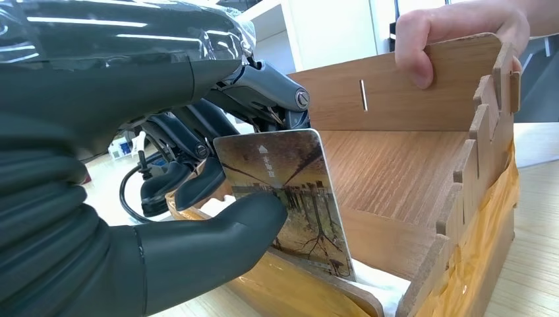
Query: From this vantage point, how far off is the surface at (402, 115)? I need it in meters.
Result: 0.239m
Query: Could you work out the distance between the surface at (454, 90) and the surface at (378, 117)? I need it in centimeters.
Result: 6.3cm
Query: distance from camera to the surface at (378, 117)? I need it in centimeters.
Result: 25.3cm
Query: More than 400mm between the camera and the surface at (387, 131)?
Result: no
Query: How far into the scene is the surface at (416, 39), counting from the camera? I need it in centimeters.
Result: 19.8cm
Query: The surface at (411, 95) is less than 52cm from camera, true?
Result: yes
